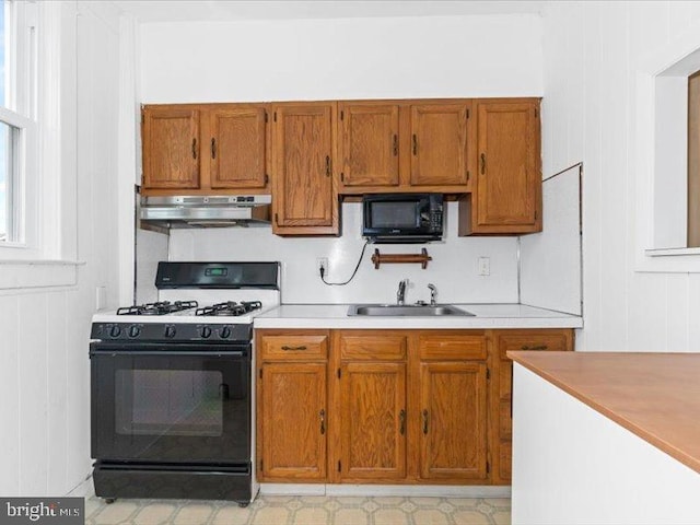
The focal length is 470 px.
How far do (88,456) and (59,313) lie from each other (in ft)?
2.58

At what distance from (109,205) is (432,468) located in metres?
2.26

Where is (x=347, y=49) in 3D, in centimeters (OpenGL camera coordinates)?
(-2, 128, -283)

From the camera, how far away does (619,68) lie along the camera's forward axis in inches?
75.1

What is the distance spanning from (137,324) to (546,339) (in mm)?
2042

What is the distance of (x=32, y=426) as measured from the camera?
2.02 metres

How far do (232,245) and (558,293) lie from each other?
6.53 feet

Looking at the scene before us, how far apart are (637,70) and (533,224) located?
1072 mm

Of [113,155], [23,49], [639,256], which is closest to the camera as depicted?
[639,256]

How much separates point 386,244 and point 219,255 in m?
1.10

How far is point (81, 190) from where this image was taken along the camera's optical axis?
7.93ft

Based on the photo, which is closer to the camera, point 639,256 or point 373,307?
point 639,256

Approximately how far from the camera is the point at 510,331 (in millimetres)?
2379

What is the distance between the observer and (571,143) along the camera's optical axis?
7.75 ft

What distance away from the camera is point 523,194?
272 centimetres

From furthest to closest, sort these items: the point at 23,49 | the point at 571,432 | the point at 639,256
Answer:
the point at 23,49
the point at 639,256
the point at 571,432

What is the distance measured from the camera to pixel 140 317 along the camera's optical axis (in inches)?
92.2

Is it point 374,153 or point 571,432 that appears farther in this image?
point 374,153

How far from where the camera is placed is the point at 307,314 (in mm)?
2531

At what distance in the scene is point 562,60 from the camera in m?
2.48

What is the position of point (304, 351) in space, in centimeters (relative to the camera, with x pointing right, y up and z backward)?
(-23, -45, -238)

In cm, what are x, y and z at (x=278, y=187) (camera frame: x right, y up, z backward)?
(-42, 44, -276)
